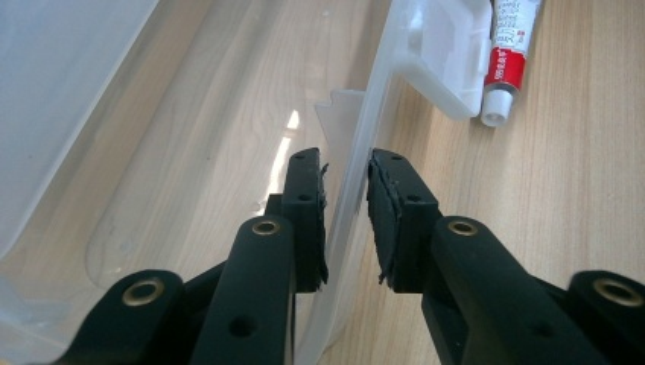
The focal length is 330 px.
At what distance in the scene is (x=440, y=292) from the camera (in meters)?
0.075

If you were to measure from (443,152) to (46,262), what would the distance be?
0.868 feet

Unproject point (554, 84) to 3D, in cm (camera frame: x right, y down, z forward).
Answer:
(14.2, -6.1, 20.1)

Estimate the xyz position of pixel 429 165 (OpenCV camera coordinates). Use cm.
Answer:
(6.3, -1.1, 19.6)

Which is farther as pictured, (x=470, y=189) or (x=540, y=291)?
(x=470, y=189)

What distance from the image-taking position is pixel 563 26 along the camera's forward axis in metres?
0.216

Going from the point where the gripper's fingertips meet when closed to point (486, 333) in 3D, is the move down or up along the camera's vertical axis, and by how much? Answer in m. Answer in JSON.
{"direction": "down", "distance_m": 0.022}

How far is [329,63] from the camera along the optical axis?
23.8cm

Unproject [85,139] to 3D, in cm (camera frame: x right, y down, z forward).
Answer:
(-18.0, -3.3, 24.9)

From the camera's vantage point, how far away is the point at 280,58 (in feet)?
0.811

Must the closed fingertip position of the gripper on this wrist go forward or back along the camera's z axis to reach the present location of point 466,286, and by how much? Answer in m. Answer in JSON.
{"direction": "back", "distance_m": 0.052}

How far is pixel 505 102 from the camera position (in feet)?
0.596

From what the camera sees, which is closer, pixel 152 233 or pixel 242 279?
pixel 242 279

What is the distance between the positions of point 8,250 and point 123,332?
247 millimetres

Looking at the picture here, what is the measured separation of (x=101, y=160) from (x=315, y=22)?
191 millimetres

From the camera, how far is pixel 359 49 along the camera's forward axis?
238 millimetres

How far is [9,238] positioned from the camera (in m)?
0.220

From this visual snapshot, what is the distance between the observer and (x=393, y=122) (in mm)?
211

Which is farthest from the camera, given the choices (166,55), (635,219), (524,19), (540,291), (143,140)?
(166,55)

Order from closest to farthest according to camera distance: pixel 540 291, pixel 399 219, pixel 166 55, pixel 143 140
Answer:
1. pixel 540 291
2. pixel 399 219
3. pixel 143 140
4. pixel 166 55

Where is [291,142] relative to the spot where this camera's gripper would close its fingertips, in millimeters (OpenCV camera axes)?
(-31, -29, 107)

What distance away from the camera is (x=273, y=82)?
9.43 inches

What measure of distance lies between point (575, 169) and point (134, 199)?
27.0 cm

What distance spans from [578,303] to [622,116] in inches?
7.40

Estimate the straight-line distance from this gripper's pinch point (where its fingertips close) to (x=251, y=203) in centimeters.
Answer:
10.9

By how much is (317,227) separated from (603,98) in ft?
0.684

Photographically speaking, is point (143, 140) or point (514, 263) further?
point (143, 140)
